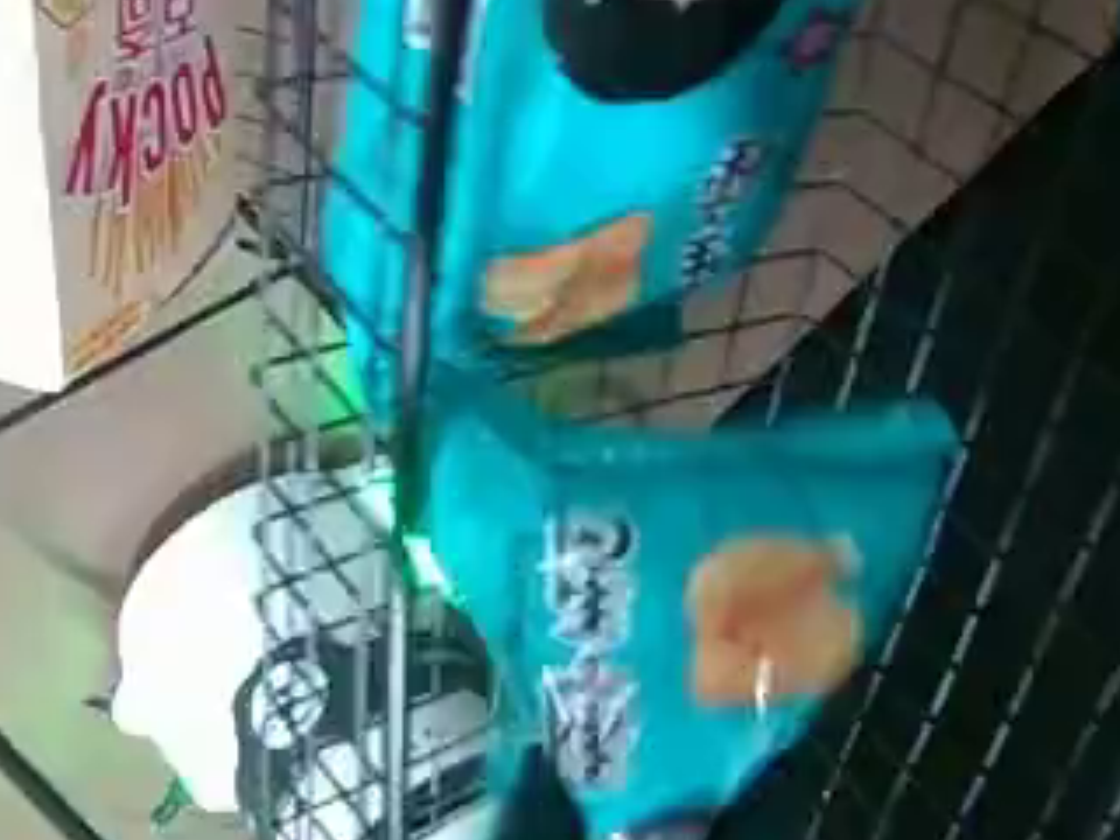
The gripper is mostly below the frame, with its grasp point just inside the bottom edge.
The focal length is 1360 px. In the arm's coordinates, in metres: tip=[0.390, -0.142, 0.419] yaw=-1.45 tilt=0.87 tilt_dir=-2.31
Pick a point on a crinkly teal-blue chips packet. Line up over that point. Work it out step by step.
Crinkly teal-blue chips packet: at (687, 628)
Going straight down, the gripper lands at: (75, 63)
Offset right in the image ≈ 0.002 m
Offset up in the image ≈ 0.035 m, after correcting for the viewing angle (in raw pixels, the point is below the landing spot)
Image right, in the arm's axes = (cos(yaw), sin(yaw)) = (cos(-1.45), sin(-1.45)) = (0.121, -0.993)
Image up, in the arm's axes = (-sin(yaw), cos(yaw)) = (0.993, 0.121)
Move = offset right × image right + offset up × image up = 0.002 × (0.121, -0.993) + 0.035 × (0.993, 0.121) = (0.035, 0.002) m
Target = tip + move = (0.390, -0.142) + (0.035, 0.002) = (0.425, -0.140) m
Distance to move = √(0.035² + 0.002²) = 0.035 m
Lined up before the move (within 0.02 m)? 0.035 ≥ 0.02, so no
